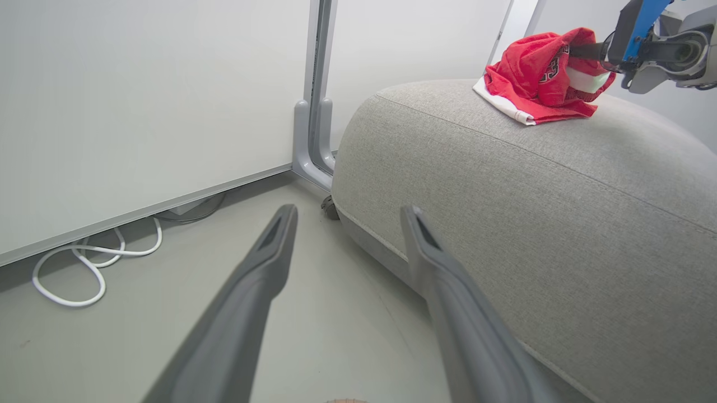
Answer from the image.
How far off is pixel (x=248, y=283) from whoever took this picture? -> 0.071 meters.
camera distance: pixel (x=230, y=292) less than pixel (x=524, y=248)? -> Yes.
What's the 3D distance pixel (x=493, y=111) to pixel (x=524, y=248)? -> 0.176 meters.
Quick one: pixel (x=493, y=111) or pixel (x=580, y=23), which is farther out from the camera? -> Pixel (x=580, y=23).
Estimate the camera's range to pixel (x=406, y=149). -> 0.377 meters.
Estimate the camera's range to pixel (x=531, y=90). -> 0.367 meters.
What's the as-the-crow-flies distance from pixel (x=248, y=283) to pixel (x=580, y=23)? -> 1.450 meters.
